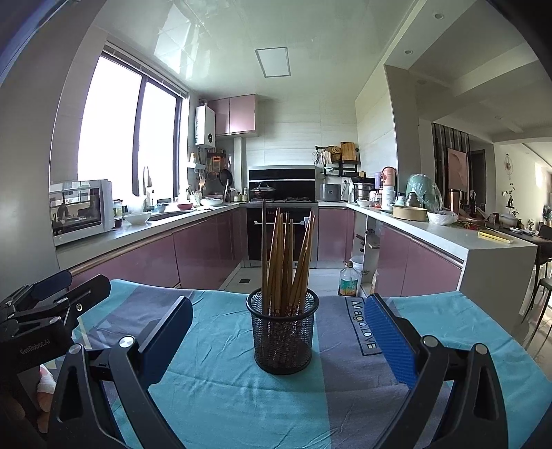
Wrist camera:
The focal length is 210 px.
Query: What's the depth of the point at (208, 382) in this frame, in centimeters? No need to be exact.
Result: 22
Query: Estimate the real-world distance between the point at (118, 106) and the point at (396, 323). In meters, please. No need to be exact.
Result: 2.06
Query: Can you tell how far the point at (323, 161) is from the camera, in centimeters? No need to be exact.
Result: 277
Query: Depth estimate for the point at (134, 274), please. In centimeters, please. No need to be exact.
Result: 78
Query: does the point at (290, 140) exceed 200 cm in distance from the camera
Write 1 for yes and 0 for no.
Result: 1
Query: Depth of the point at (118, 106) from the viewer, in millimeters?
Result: 1111
